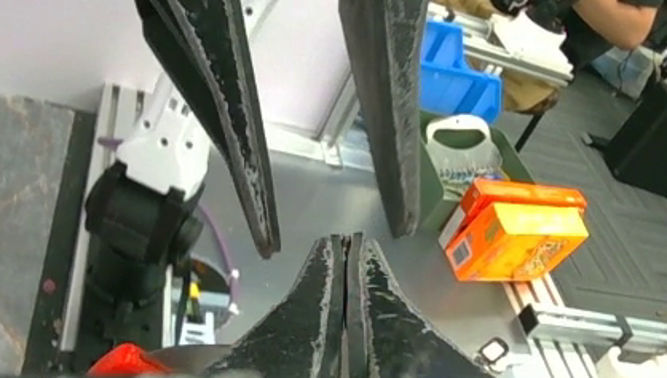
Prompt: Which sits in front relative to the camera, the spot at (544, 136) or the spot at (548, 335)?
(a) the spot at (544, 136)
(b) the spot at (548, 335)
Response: b

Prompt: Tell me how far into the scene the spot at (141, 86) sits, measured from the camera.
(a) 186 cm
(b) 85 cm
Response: b

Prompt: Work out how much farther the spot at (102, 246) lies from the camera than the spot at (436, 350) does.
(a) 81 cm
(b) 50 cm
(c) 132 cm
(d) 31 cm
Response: b

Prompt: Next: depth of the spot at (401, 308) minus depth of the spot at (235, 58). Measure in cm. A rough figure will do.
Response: -4 cm

